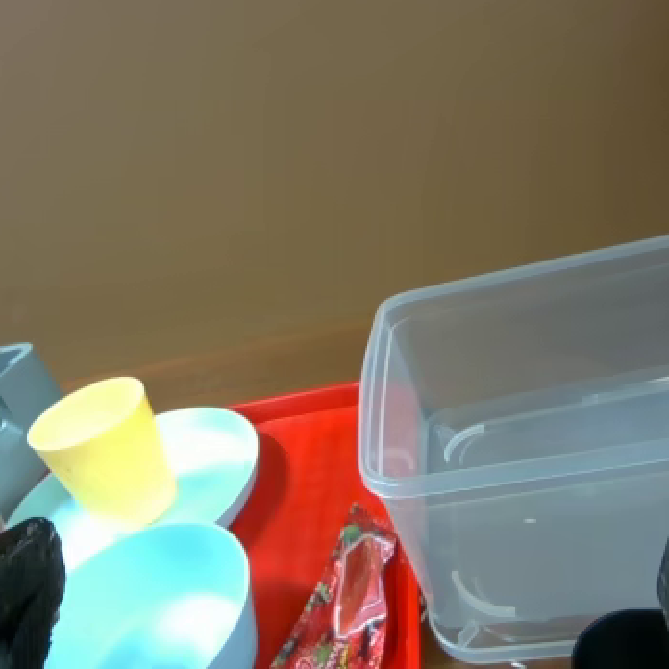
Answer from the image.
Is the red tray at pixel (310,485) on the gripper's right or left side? left
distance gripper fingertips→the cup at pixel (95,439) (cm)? 31.3
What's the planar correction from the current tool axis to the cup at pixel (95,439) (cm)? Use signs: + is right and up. (-15.7, -14.3)
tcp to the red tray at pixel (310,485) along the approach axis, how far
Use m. 0.258
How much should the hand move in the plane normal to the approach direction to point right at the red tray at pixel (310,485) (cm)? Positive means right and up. (-3.5, -19.9)
